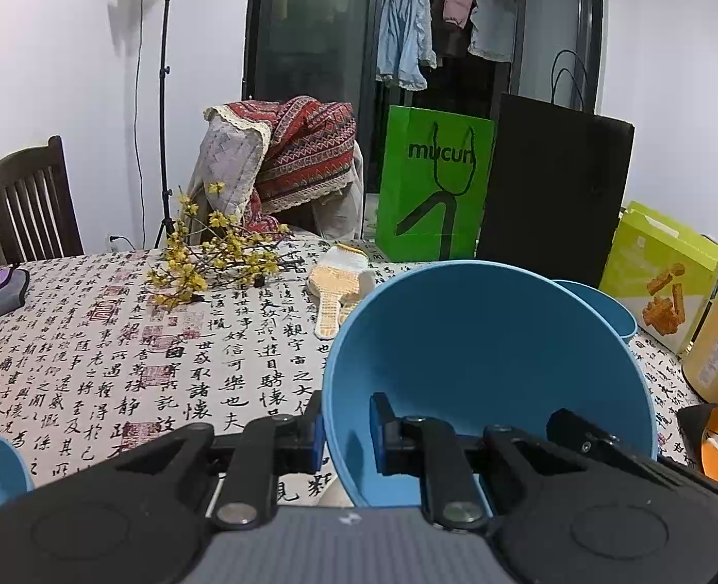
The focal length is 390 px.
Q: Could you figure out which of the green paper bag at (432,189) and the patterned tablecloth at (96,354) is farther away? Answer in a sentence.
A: Between the green paper bag at (432,189) and the patterned tablecloth at (96,354), the greater distance from the camera belongs to the green paper bag.
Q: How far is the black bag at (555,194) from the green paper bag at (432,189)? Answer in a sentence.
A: The Euclidean distance from the black bag at (555,194) to the green paper bag at (432,189) measures 232 mm.
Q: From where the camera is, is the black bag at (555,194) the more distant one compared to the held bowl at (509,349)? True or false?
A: true
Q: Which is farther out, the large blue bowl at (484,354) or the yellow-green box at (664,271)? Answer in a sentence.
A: Of the two, the large blue bowl at (484,354) and the yellow-green box at (664,271), the farther is the yellow-green box.
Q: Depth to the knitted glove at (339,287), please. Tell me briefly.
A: The knitted glove at (339,287) sits 553 mm from the camera.
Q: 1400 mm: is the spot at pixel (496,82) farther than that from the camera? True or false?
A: true
